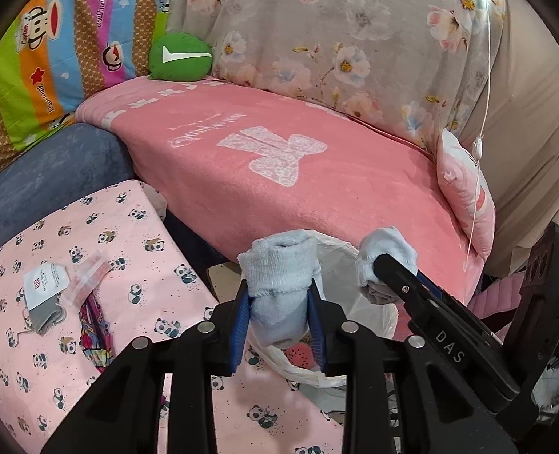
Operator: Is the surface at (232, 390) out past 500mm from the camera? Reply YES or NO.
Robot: NO
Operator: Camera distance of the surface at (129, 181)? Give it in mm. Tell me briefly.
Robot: 422mm from the camera.
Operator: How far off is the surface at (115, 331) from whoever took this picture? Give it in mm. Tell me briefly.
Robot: Its depth is about 218mm.
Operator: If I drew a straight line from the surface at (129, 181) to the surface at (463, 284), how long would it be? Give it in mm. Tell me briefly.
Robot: 812mm
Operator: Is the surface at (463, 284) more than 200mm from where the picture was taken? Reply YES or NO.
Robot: YES
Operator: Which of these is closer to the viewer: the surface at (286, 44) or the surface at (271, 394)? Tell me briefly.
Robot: Pretty sure it's the surface at (271, 394).
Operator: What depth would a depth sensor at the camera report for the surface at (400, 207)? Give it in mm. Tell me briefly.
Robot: About 491mm from the camera.
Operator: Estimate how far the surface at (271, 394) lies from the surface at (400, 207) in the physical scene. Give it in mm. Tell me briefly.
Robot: Estimated: 481mm.
